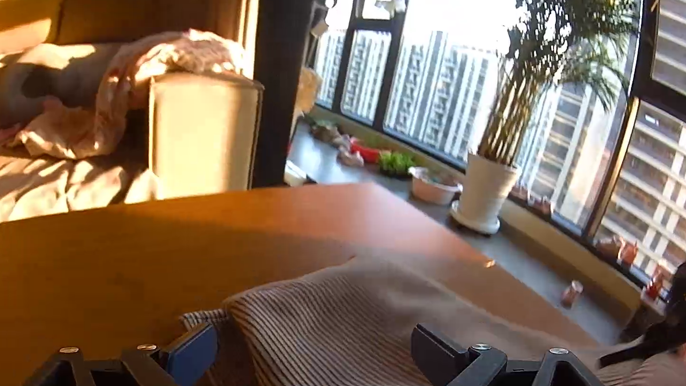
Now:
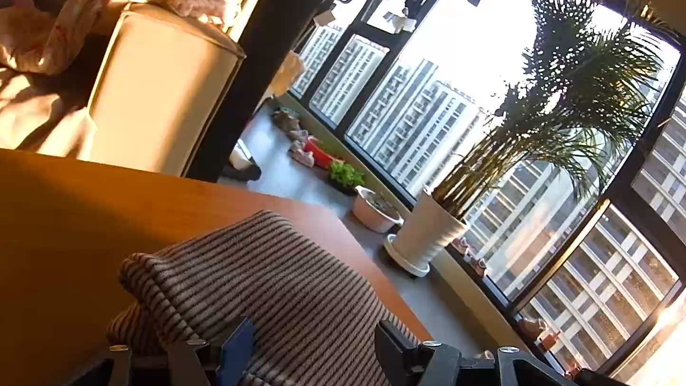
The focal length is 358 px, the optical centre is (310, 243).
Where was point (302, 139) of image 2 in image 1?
[346, 144]
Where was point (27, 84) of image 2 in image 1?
[90, 166]
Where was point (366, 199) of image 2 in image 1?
[421, 178]
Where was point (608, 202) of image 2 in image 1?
[638, 101]
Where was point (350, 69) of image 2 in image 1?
[368, 64]
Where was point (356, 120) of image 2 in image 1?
[392, 110]
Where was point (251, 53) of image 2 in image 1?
[268, 83]
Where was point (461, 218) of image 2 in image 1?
[511, 165]
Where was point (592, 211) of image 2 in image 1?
[626, 115]
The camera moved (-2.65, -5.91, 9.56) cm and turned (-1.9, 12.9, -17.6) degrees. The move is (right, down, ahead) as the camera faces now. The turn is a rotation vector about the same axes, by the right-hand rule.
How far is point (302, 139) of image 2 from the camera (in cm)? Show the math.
In image 1: (346, 144)
Lens distortion: small
Corrected for the turn = (346, 144) rotated by (1.9, -12.9, 17.6) degrees = (297, 135)
Shift in x = 297 − 302 = -5 px, too small to triangulate
Depth by eye ≈ 272.0 cm
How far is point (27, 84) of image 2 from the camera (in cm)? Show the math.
In image 1: (90, 166)
Lens distortion: too large to triangulate
Depth by eye ≈ 44.1 cm
